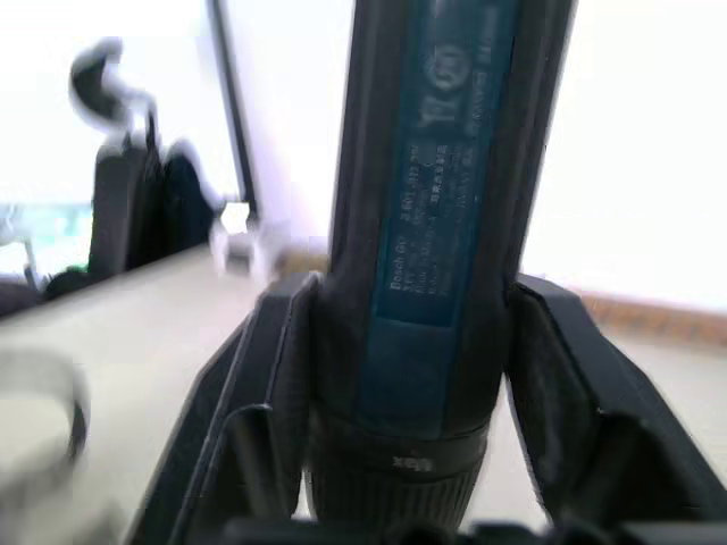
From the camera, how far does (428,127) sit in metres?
0.065

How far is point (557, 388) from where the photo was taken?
0.065 m

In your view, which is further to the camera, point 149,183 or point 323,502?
point 149,183

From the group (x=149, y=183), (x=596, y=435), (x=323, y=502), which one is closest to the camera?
(x=596, y=435)

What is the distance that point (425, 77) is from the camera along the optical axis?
0.064 meters

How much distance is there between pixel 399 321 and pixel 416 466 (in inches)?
1.13

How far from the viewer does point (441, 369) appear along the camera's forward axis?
0.074 meters

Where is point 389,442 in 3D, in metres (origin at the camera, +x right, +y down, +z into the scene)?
(0.005, 0.031, 0.079)

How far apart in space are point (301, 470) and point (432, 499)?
27 mm

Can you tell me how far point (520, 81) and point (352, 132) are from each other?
26 mm

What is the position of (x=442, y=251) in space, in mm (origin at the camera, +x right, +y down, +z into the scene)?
(12, -3, 69)

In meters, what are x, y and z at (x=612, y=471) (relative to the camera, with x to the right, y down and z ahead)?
(0.035, 0.028, 0.061)

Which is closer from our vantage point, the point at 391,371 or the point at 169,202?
the point at 391,371

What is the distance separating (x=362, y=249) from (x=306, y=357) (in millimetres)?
22

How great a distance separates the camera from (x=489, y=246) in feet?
0.229

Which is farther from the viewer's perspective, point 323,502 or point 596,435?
point 323,502

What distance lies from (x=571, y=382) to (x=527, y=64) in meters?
0.046

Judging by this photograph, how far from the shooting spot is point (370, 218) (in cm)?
7.1

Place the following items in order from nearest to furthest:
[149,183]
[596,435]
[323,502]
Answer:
[596,435] → [323,502] → [149,183]

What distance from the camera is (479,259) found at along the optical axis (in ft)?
0.230

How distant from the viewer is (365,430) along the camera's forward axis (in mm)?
79

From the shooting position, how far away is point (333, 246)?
7.8 centimetres

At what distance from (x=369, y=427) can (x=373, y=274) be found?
2.8 cm
